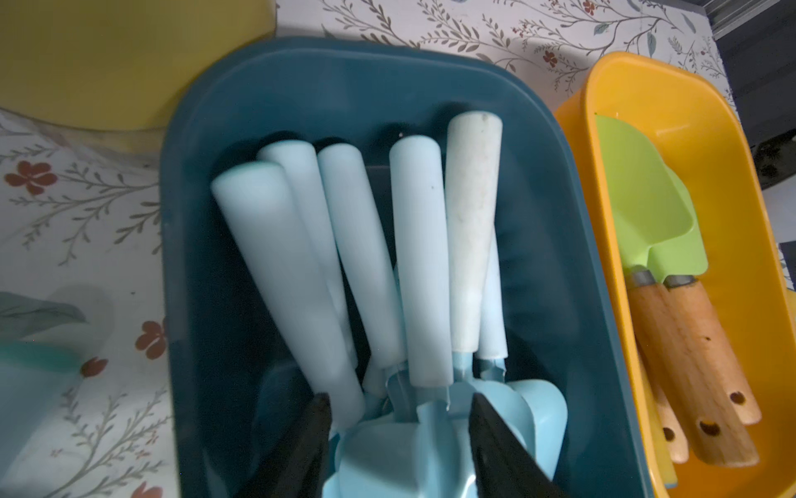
> How far should I advance the hand so its fingertips are level with the blue box at <345, 55>?
(A) 0.059 m
(B) 0.016 m
(C) 0.112 m
(D) 0.031 m
(A) 0.059 m
> sideways + vertical offset from gripper axis to the blue box at <345, 55>
(A) left by 0.019 m, down by 0.101 m
(B) left by 0.019 m, up by 0.101 m
(B) left by 0.019 m, up by 0.101 m
